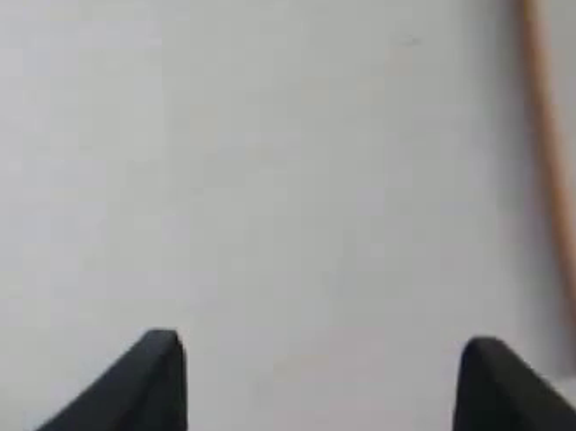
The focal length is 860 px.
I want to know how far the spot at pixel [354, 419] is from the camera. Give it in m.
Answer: 0.256 m
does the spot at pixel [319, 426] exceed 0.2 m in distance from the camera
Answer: Yes
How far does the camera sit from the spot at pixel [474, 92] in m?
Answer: 0.231 m
